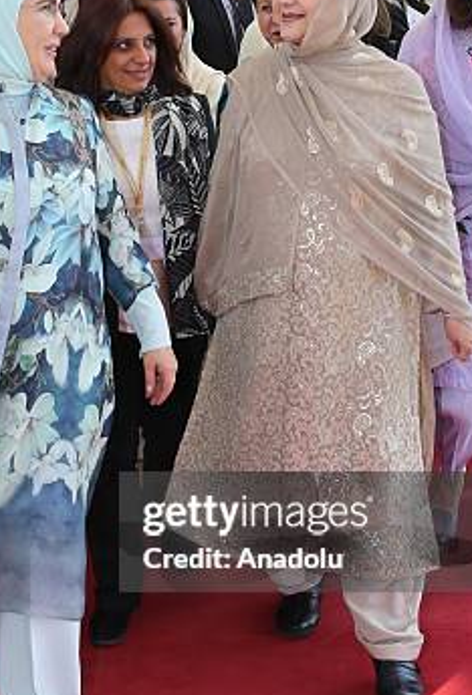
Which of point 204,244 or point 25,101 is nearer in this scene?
point 25,101

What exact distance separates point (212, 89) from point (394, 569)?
1.64 meters

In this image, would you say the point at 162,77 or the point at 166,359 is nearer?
the point at 166,359

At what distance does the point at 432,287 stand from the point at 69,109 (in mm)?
1035

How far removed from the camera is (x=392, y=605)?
133 inches

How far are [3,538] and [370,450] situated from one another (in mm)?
1014

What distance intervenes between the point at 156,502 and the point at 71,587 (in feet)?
4.26

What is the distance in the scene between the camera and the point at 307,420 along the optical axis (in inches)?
133

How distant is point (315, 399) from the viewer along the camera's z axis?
336cm

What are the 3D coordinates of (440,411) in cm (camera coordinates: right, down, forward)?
(57, 18, 389)

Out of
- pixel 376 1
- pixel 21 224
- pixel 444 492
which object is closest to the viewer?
pixel 21 224

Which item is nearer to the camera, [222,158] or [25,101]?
[25,101]

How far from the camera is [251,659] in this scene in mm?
3577

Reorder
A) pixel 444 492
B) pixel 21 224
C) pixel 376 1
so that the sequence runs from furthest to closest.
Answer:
1. pixel 444 492
2. pixel 376 1
3. pixel 21 224

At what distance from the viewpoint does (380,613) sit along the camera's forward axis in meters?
3.36

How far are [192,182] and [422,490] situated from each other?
1013mm

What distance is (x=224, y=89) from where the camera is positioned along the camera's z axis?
3.75 metres

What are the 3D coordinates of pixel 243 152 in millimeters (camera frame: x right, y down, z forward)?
(17, -482, 3426)

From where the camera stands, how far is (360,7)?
324 centimetres

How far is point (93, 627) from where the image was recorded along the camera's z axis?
3714 mm

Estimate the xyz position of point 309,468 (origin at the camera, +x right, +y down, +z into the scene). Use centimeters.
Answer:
(18, 30, 342)

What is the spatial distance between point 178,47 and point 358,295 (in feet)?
3.05

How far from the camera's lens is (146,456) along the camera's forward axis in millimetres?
4079
